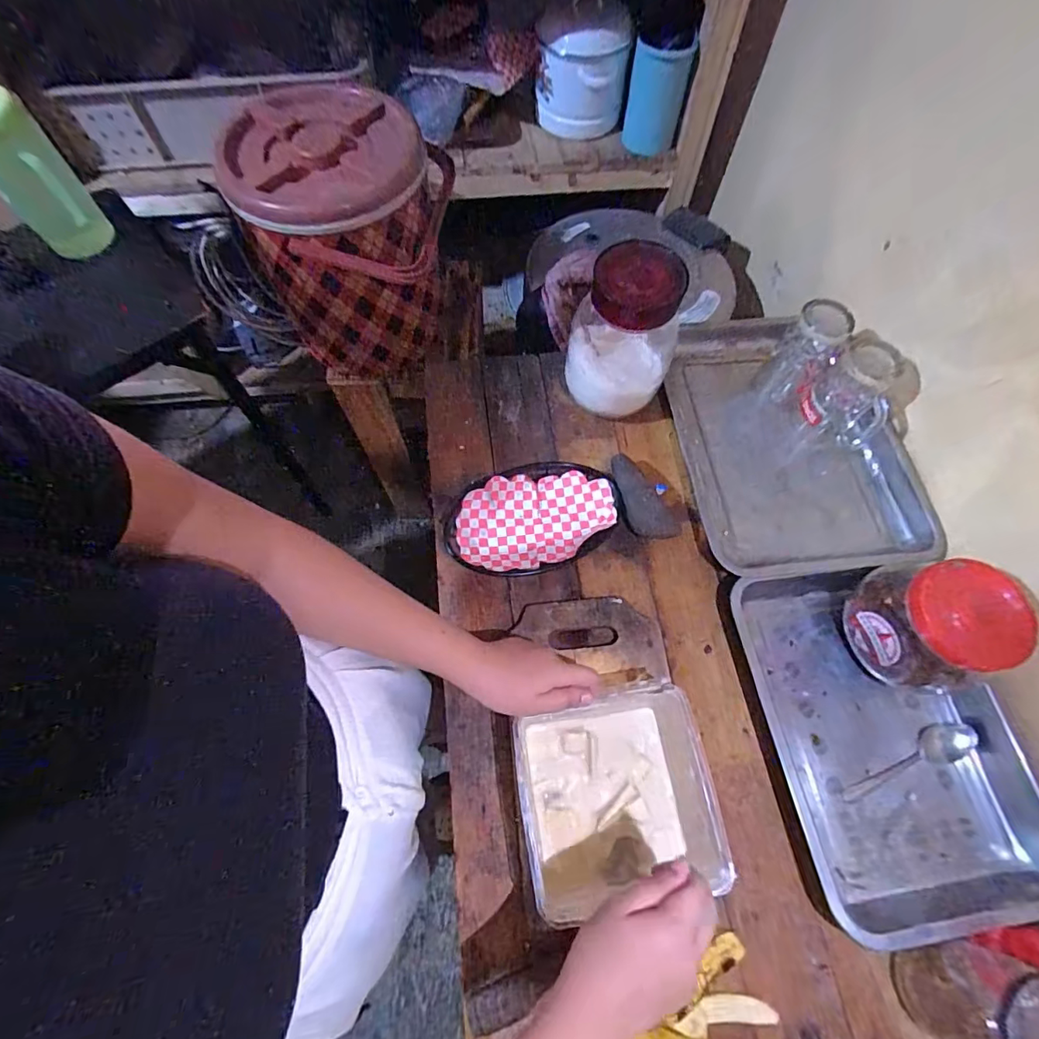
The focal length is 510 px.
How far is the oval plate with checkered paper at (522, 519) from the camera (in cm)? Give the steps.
Edge pixels: (445, 532), (619, 508)
Actual size: about 21.7 cm
Apparent size = sqrt((619 - 445)^2 + (532 - 508)^2) = 176 px
Distance from the camera = focal length * actual size / apparent size = 510 * 21.7 / 176 = 62.9 cm
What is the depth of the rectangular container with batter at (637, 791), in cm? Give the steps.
Edge pixels: (541, 715), (582, 923)
Actual size: about 20.0 cm
Apparent size = sqrt((582 - 541)^2 + (923 - 715)^2) = 212 px
Distance from the camera = focal length * actual size / apparent size = 510 * 20.0 / 212 = 48.1 cm
